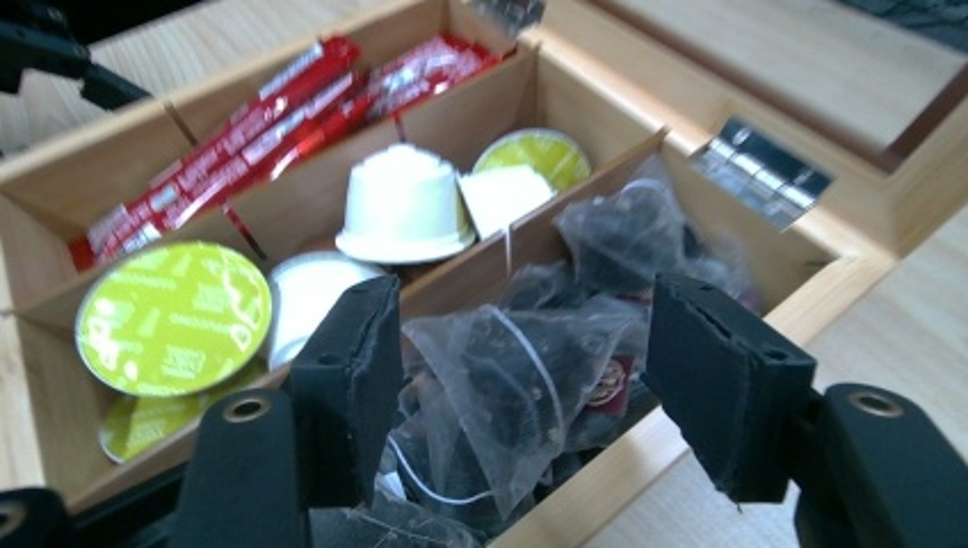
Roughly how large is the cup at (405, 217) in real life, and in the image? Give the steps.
Real span ≈ 4.4 cm
Edge pixels: (405, 144), (405, 263)
Span in pixels = 263 - 144 = 119 px
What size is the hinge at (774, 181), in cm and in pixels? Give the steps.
Real span ≈ 3.7 cm
Edge pixels: (715, 139), (810, 207)
Span in pixels = √((810 - 715)² + (207 - 139)²) = 117 px
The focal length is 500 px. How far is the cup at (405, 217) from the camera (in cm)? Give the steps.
Depth = focal length × real span / span in pixels = 500 × 4.4 / 119 = 18.5 cm
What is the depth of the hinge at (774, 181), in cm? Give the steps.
Depth = focal length × real span / span in pixels = 500 × 3.7 / 117 = 15.8 cm
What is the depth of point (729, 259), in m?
0.170
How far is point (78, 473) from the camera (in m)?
0.134
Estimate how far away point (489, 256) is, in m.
0.157
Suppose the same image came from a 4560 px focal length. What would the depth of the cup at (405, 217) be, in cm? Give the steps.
Depth = focal length × real span / span in pixels = 4560 × 4.4 / 119 = 168.6 cm
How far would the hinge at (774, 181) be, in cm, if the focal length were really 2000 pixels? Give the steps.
Depth = focal length × real span / span in pixels = 2000 × 3.7 / 117 = 63.2 cm
